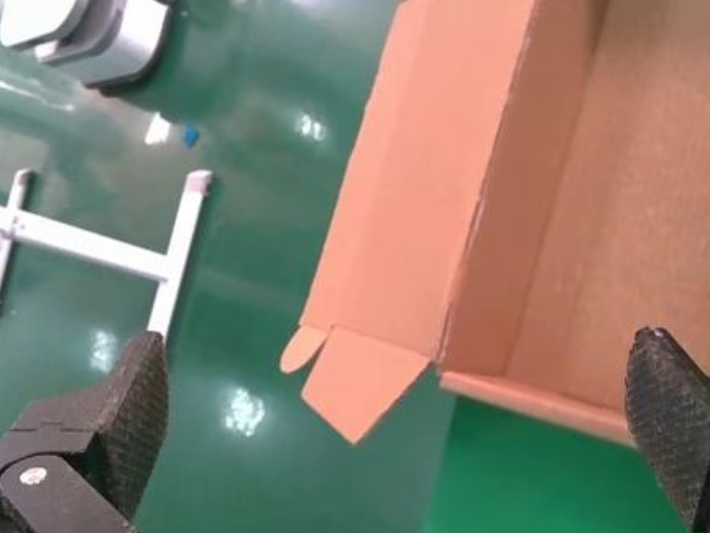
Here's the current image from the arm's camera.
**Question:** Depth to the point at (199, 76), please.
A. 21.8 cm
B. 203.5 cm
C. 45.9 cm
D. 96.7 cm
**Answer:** B.

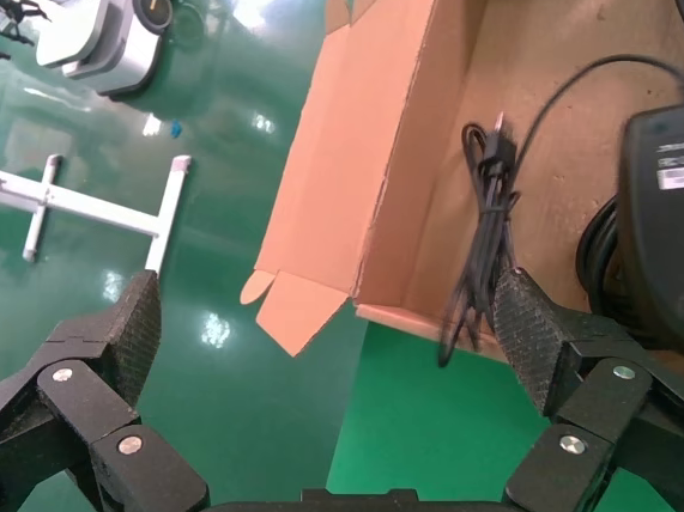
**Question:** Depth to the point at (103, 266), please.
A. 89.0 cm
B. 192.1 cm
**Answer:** B.

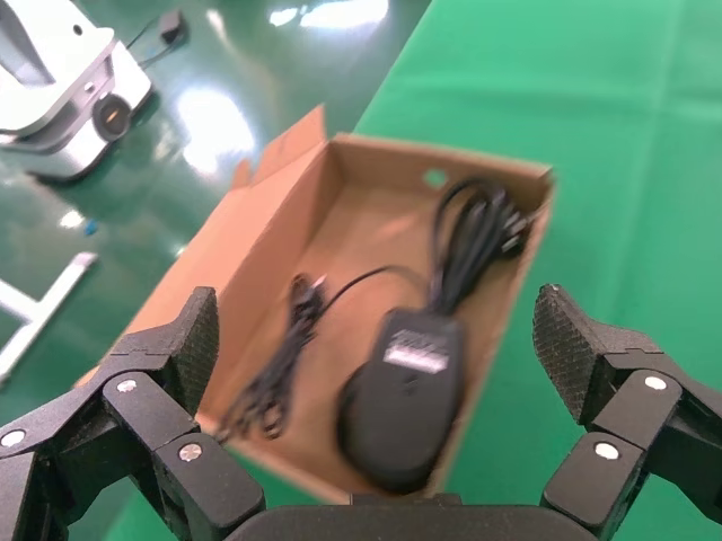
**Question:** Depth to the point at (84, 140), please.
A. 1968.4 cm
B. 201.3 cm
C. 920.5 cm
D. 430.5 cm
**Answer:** B.

